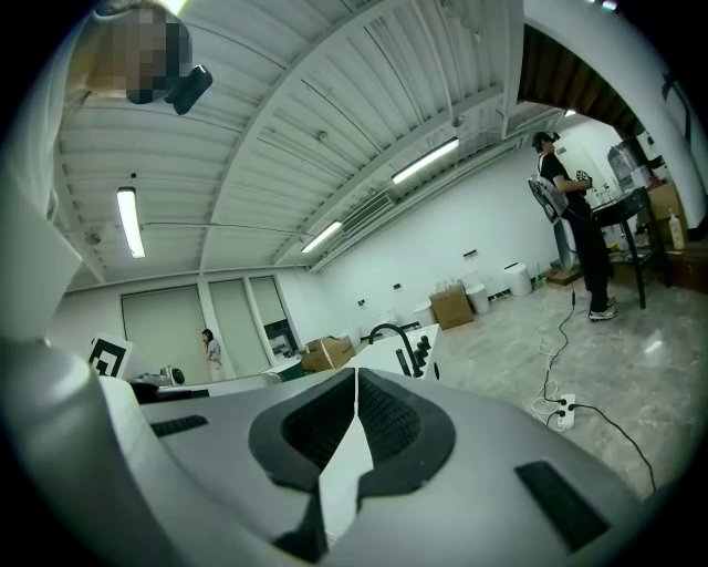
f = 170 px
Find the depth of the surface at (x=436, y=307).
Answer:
The surface at (x=436, y=307) sits about 2.72 m away.
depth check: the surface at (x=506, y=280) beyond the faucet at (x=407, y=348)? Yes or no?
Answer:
Yes
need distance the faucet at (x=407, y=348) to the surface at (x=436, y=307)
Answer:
2.29 m
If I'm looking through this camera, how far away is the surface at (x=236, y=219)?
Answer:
Maybe 2.22 m.
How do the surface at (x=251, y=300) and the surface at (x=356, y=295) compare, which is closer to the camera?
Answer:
Looks like the surface at (x=251, y=300).
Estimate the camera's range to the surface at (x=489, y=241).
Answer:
2.79 m.
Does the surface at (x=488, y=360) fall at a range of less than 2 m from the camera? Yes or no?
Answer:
Yes
